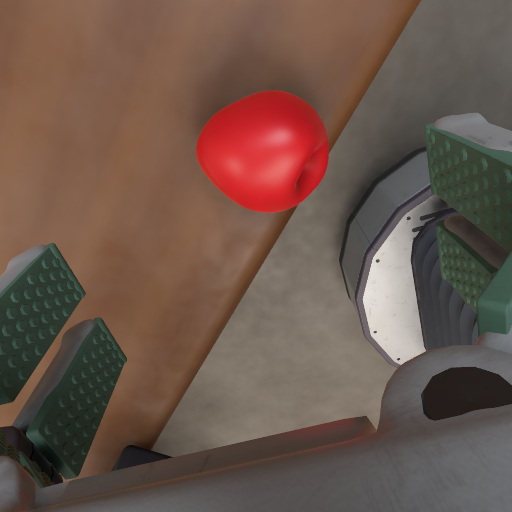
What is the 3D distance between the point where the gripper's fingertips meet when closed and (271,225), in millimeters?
139

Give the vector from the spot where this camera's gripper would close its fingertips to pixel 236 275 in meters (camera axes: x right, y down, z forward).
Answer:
(-0.013, 0.013, 0.153)

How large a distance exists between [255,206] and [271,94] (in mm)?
54

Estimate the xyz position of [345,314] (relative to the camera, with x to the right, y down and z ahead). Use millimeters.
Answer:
(279, 182, 1265)

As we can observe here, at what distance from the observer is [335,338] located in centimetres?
131.0

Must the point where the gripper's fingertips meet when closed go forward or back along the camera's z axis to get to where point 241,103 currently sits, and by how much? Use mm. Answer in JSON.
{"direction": "forward", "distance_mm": 65}

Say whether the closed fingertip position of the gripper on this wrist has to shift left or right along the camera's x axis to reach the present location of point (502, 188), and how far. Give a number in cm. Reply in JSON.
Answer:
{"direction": "right", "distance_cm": 4.9}

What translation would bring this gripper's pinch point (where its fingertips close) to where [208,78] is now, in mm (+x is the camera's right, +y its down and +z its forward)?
(-25, -98, 92)

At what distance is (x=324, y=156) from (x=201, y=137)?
6.4cm

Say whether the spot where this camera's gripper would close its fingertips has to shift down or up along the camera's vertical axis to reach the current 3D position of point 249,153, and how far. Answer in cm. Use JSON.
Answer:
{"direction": "up", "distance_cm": 4.7}

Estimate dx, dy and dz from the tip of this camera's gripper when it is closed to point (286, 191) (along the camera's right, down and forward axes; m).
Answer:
(0.015, -0.032, 0.067)

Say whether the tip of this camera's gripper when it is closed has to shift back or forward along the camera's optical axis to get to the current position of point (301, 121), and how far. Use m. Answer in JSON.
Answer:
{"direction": "forward", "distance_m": 0.054}

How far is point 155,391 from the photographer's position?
0.333 meters

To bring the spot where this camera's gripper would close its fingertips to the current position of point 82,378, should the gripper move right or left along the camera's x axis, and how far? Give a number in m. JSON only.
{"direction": "left", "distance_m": 0.051}

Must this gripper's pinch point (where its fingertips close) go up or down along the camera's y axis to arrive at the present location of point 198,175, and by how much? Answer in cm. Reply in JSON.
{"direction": "up", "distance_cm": 5.0}

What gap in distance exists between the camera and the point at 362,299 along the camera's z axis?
3.040 feet

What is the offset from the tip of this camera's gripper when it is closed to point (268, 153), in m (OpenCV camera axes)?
(0.006, -0.047, 0.053)

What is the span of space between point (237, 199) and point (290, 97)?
5.5 cm

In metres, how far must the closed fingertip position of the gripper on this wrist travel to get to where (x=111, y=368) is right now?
0.061

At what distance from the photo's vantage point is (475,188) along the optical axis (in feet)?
0.296
